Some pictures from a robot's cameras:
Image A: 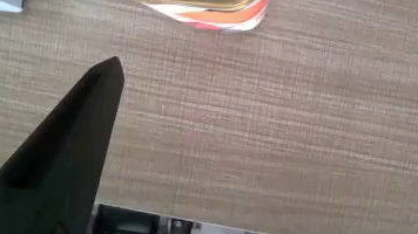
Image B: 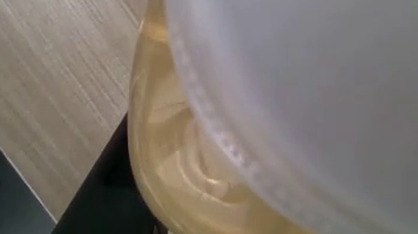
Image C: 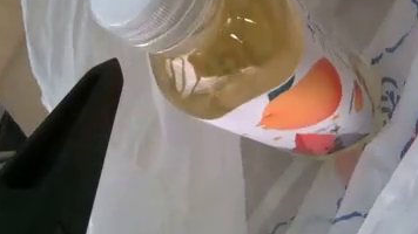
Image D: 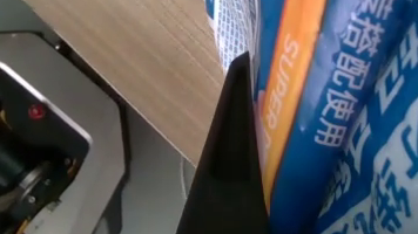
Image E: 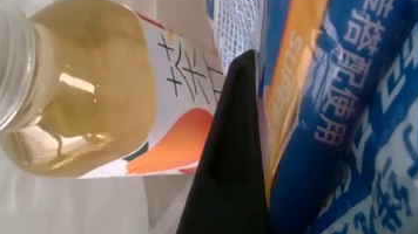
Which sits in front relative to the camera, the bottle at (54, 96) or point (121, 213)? The bottle at (54, 96).
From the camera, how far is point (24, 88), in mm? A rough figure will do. About 112 mm.
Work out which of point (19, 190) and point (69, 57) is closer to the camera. Point (69, 57).
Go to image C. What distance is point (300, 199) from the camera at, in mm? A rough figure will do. About 225 mm.
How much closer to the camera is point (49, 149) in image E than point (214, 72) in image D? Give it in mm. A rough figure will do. 202 mm.
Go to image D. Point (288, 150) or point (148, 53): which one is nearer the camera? Point (288, 150).
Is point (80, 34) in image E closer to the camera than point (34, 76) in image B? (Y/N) Y.
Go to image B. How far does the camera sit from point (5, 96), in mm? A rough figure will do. About 274 mm.
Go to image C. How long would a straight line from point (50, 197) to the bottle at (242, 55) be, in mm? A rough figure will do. About 81 mm.
